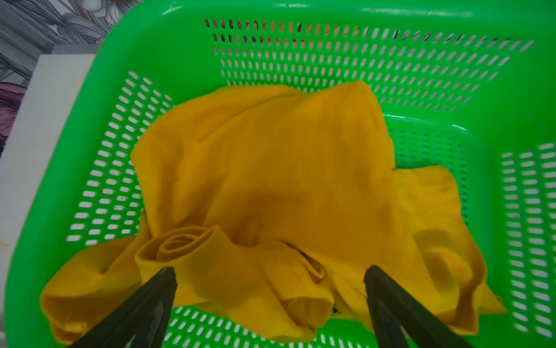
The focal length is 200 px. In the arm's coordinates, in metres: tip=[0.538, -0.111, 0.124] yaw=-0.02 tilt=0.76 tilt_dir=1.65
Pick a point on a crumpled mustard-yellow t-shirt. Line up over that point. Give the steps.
Crumpled mustard-yellow t-shirt: pixel (271, 180)
Going straight down, the gripper lands at: (275, 265)
Error right in the picture ≈ -0.003 m
Error up in the picture ≈ 0.058 m
Picture right, in the arm's axes = (cos(yaw), sin(yaw)) = (cos(-0.02), sin(-0.02)) = (1.000, -0.020)
Picture up, in the arm's axes = (-sin(yaw), cos(yaw)) = (0.020, 1.000)
Move = error right × picture right + error up × picture up = -0.003 × (1.000, -0.020) + 0.058 × (0.020, 1.000) = (-0.002, 0.058) m
Target = tip + move = (0.538, -0.111) + (-0.002, 0.058) = (0.536, -0.053) m
Length of the move = √((-0.002)² + 0.058²) = 0.058 m
Lined up before moving (within 0.02 m)? 0.058 ≥ 0.02, so no
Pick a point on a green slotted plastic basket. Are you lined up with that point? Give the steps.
Green slotted plastic basket: pixel (180, 45)
Going straight down, the gripper lands at: (275, 265)
Error right in the picture ≈ -0.080 m
Error up in the picture ≈ 0.170 m
Picture right, in the arm's axes = (cos(yaw), sin(yaw)) = (cos(-0.02), sin(-0.02)) = (1.000, -0.020)
Picture up, in the arm's axes = (-sin(yaw), cos(yaw)) = (0.020, 1.000)
Move = error right × picture right + error up × picture up = -0.080 × (1.000, -0.020) + 0.170 × (0.020, 1.000) = (-0.077, 0.172) m
Target = tip + move = (0.538, -0.111) + (-0.077, 0.172) = (0.461, 0.061) m
Length of the move = √((-0.077)² + 0.172²) = 0.188 m
Lined up (within 0.02 m)? 0.188 ≥ 0.02, so no
